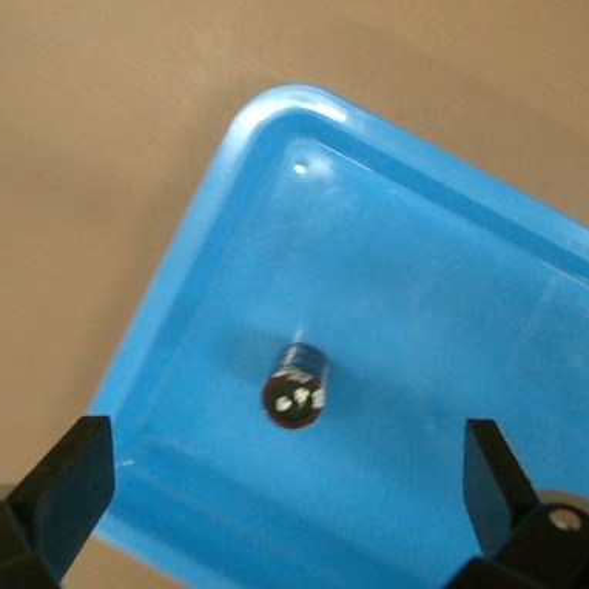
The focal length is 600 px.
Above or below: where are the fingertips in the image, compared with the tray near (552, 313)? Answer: below
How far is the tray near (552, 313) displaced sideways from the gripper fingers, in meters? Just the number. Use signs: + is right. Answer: 0.133
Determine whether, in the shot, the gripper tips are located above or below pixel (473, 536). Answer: above
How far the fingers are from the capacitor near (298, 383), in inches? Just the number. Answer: 4.7
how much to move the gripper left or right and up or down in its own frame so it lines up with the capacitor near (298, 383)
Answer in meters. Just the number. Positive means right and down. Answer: -0.003, 0.023
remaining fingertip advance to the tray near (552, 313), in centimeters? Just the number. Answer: 15.9
